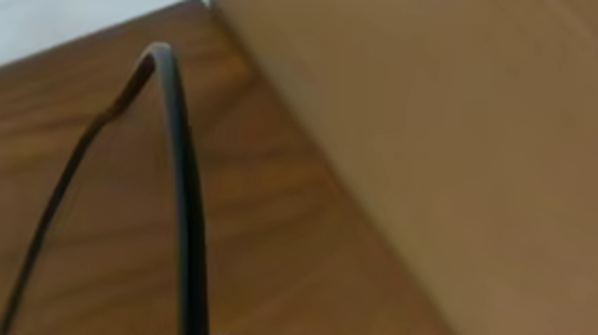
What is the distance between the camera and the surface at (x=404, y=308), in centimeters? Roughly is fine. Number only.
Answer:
37
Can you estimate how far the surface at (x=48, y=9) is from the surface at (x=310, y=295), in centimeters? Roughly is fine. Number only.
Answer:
21
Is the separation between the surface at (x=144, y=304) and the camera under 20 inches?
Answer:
Yes
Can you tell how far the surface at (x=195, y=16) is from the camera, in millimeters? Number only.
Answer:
435
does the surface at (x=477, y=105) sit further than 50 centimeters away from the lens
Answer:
No
